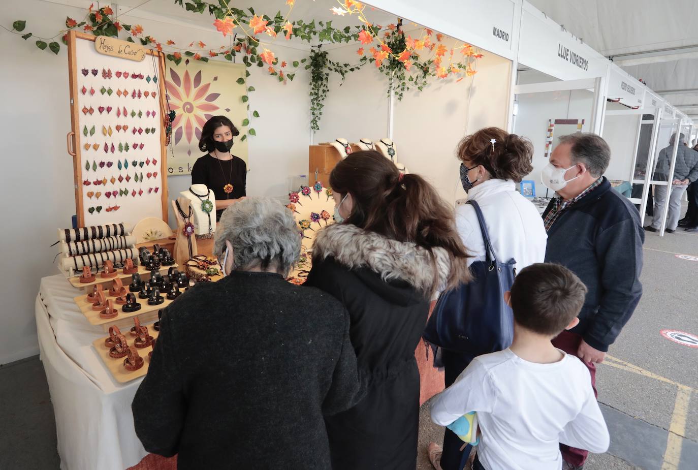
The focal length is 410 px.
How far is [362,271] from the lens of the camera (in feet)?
3.32

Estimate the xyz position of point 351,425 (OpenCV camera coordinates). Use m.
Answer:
(0.01, 0.54, 1.15)

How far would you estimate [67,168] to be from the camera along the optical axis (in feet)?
11.1

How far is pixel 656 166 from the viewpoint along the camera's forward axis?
7.36m

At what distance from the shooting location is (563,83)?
353 cm

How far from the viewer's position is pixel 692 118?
16672mm

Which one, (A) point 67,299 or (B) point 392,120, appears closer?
(A) point 67,299

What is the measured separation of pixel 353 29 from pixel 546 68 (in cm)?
219

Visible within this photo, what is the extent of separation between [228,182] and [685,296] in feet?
15.5

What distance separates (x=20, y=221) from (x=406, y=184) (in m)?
3.46

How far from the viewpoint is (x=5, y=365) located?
9.87ft

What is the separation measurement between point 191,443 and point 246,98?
4.52 m

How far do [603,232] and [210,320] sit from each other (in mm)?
1583

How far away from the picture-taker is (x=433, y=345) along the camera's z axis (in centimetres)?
179

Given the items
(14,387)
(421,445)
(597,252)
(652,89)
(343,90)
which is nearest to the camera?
(597,252)

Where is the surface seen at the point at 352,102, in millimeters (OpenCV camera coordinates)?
(51, -1774, 5418)

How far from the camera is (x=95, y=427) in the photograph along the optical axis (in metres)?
1.28

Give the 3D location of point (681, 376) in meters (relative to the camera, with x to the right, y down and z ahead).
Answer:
(2.28, 0.97, 2.78)

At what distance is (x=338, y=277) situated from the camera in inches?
39.9

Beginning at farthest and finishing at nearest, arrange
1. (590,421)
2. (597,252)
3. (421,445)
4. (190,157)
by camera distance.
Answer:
(190,157)
(421,445)
(597,252)
(590,421)

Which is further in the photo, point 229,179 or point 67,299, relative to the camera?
point 229,179

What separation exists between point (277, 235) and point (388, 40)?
4.32m

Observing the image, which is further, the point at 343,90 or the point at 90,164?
the point at 343,90
